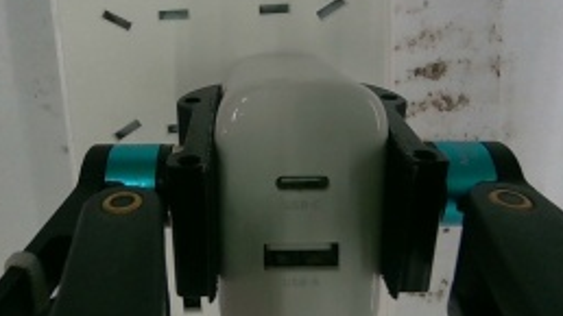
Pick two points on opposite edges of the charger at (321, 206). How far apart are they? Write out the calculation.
True span ≈ 2.8 cm
Edge pixels: (221, 200), (380, 210)
Span in the image = √((380 − 221)² + (210 − 200)²) = 159 px
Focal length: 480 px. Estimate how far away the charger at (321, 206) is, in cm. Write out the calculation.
Distance = focal length × true span ÷ span in the image = 480 × 2.8 ÷ 159 = 8.5 cm
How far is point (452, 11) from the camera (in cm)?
14.8
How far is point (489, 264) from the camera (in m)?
0.062
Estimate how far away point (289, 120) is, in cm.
8.0
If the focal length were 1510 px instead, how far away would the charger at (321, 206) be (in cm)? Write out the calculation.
Distance = focal length × true span ÷ span in the image = 1510 × 2.8 ÷ 159 = 26.6 cm
